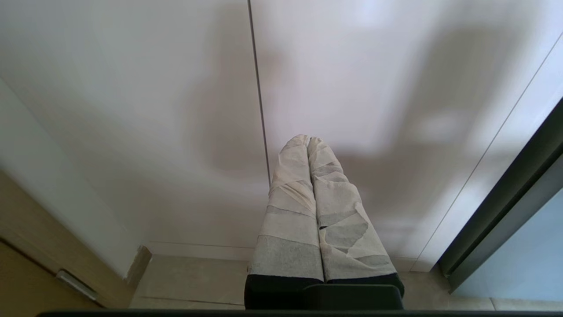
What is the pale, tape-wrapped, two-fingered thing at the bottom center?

Gripper

Of the two, the cabinet doors at (176, 110) and the spot at (98, 42), which one is farther back?

the cabinet doors at (176, 110)

What is the distance between the camera and the spot at (436, 49)?

43 cm

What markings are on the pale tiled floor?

The floor has thin, straight lines between its tiles.

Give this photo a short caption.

Wrapped gripper facing white panels

